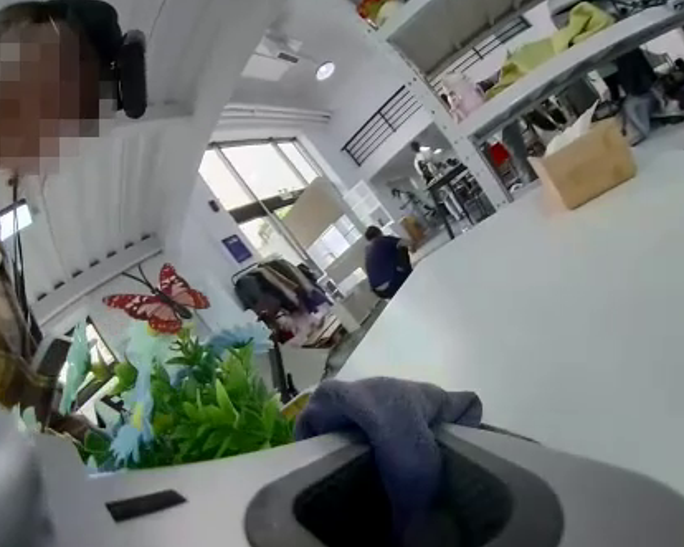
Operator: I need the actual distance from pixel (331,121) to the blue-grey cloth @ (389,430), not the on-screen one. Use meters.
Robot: 8.33 m.
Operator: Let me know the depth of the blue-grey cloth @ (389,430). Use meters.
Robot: 0.08 m.
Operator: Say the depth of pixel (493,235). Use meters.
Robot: 0.44 m.
